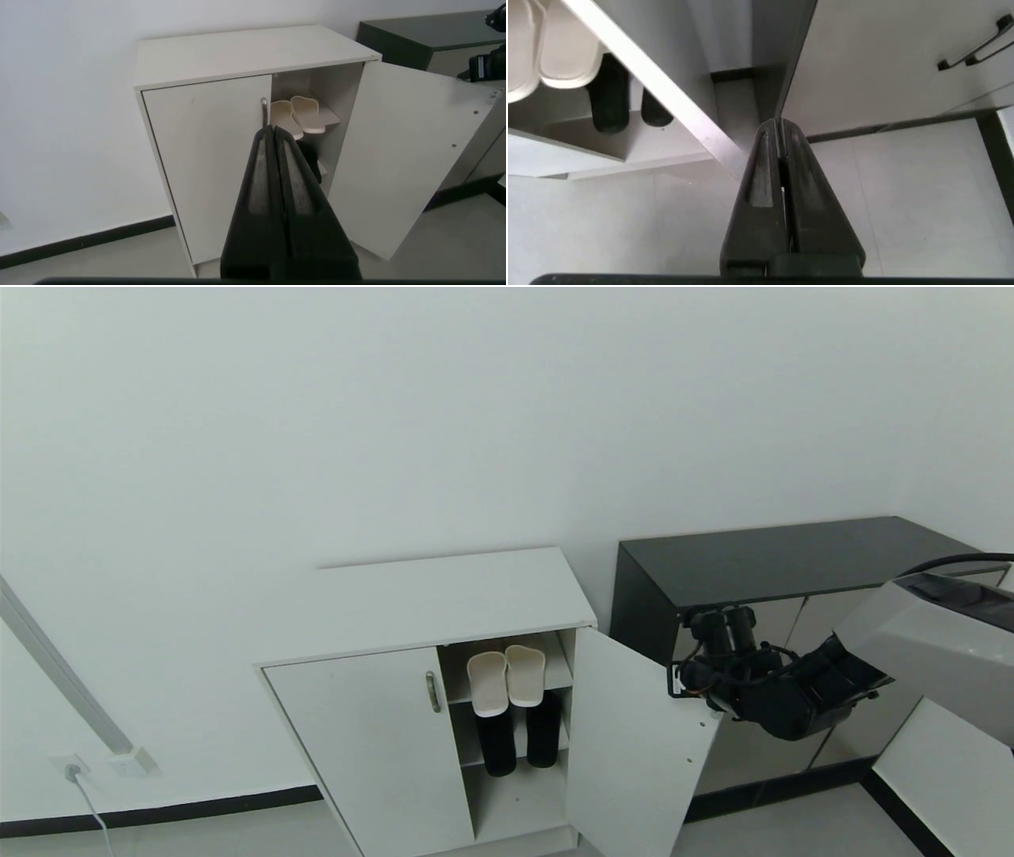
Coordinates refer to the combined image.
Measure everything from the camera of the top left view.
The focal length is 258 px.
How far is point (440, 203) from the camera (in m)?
1.18
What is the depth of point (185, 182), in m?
0.55
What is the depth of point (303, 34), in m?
0.63
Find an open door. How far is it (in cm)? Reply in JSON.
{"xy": [411, 150], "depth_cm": 57.5}
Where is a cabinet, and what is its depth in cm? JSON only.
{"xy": [236, 52], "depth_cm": 52.1}
